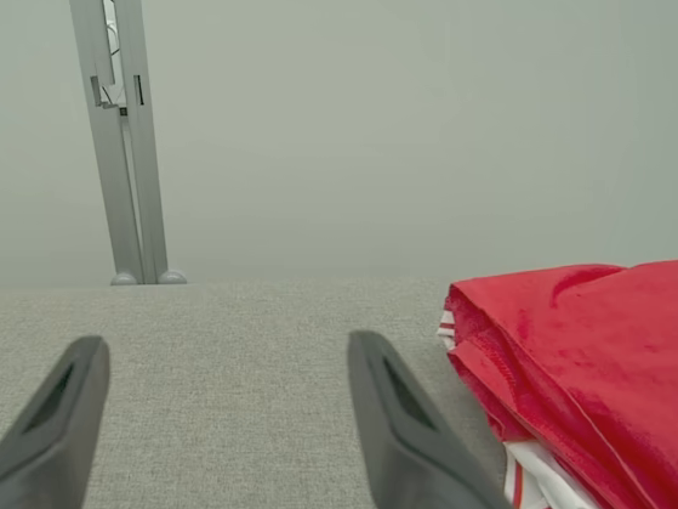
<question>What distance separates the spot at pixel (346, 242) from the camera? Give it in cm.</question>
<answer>81.7 centimeters</answer>
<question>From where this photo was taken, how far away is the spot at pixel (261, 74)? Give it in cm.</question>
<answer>71.6 centimeters</answer>
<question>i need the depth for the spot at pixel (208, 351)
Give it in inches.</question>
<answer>15.8 inches</answer>
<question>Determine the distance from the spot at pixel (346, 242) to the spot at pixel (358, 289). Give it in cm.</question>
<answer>31.2 centimeters</answer>
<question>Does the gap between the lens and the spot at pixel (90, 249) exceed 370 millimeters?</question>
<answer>yes</answer>
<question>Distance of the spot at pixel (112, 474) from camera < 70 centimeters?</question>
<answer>yes</answer>
